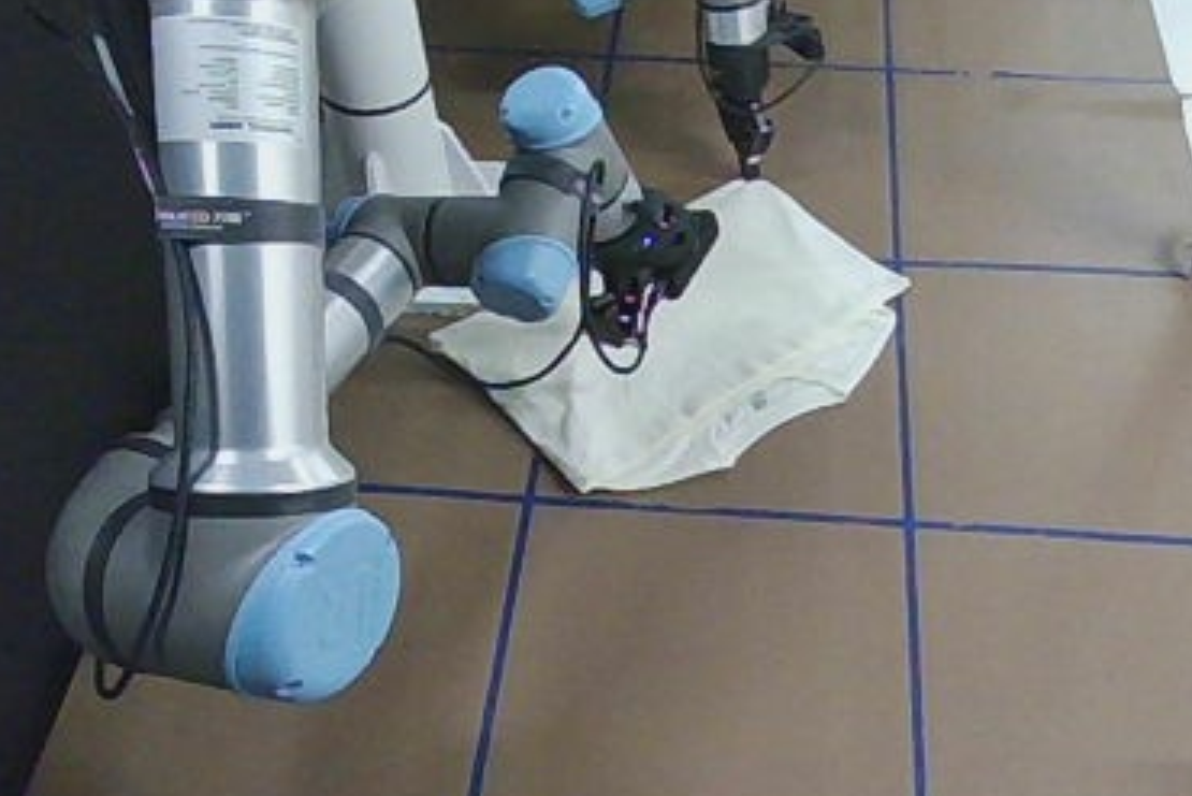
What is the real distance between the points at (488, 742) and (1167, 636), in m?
0.661
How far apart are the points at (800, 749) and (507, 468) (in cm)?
44.0
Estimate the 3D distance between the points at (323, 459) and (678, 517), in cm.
58.5
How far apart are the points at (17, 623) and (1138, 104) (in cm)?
151.1
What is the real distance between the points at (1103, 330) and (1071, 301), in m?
0.055
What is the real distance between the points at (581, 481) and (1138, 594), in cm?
57.6
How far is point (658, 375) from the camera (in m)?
1.345
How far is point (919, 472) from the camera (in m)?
1.272
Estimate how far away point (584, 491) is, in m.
1.253
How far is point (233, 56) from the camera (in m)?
0.616
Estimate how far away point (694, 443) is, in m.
1.287
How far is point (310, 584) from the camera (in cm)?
65.7
